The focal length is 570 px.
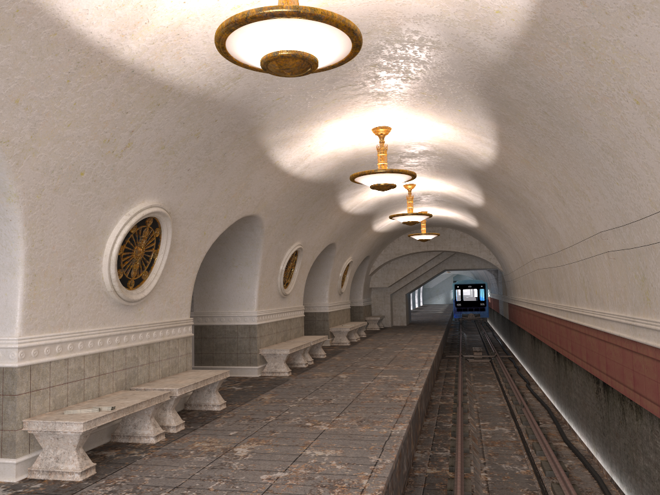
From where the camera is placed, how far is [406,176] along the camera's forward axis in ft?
27.6

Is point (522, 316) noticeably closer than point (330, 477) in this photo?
No

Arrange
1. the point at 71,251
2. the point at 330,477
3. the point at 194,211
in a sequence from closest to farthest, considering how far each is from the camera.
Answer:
1. the point at 330,477
2. the point at 71,251
3. the point at 194,211

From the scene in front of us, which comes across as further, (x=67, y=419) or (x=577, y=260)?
(x=577, y=260)

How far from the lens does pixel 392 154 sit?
10312mm

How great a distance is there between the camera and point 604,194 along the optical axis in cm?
583

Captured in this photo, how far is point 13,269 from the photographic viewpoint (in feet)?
16.4

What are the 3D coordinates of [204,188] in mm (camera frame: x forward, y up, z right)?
(7444, 768, -1633)

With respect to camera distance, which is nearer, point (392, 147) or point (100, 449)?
point (100, 449)

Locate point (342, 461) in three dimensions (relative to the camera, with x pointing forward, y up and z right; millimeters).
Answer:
(5262, -1973, 116)

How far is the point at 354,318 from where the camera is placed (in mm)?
22524

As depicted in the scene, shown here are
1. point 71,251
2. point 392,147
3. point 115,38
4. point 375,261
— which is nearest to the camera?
point 115,38

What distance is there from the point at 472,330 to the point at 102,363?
32.6 metres

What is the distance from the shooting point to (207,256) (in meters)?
10.9

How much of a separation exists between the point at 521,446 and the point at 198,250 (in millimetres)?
6327

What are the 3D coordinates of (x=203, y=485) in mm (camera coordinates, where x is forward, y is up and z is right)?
(4711, -1957, -1044)

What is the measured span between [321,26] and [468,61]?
243 centimetres

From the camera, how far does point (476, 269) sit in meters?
25.2

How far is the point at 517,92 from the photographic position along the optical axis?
563 cm

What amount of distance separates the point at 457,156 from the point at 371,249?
11.0m

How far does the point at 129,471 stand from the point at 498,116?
5396mm

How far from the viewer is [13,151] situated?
4462 millimetres

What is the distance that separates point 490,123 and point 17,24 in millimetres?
5260
